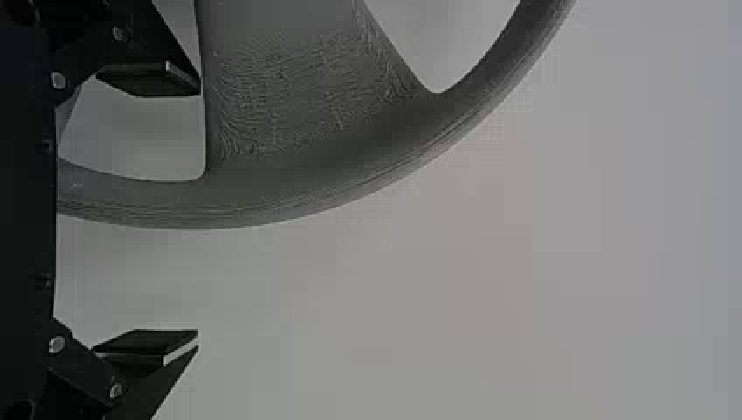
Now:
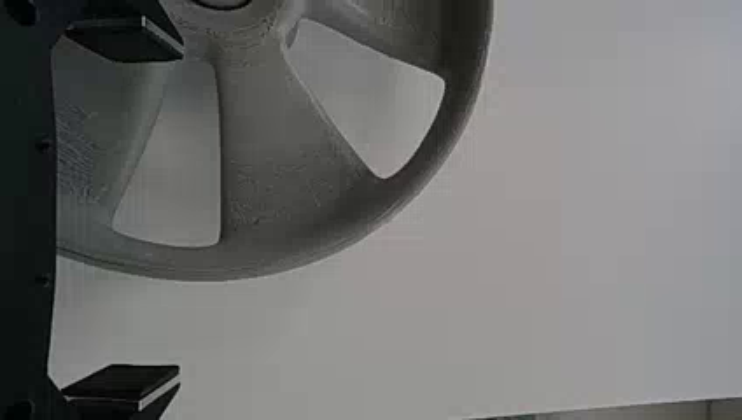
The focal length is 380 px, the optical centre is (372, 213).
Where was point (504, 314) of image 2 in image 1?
[597, 303]
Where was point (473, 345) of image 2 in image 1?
[551, 342]
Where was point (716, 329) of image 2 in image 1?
out of view
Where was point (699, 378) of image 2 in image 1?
out of view
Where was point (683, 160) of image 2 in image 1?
out of view
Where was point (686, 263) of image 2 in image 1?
out of view
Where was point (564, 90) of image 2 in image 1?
out of view
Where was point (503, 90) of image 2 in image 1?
out of view
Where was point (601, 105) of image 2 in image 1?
out of view
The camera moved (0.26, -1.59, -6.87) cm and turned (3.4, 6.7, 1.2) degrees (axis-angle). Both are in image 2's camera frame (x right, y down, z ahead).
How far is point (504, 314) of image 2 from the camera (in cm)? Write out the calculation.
Match in image 1: (597, 303)
Lens distortion: small
Corrected for the turn = (597, 303) rotated by (-3.4, -6.7, -1.2) degrees = (545, 317)
Parallax in x = 545 − 504 = 41 px
Pixels from centre = 545 − 372 = 173 px
Depth = (focal length × move right − pixels from centre × move ahead) / parallax = (380 × 0.26 − 173 × (-6.87)) / 41 = (98.8 − (-1188.51)) / 41 = 1287.31 / 41 = 31.4 cm
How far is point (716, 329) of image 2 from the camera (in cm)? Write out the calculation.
Match in image 1: out of view, so can't triangulate
Depth by eye ≈ 33.7 cm
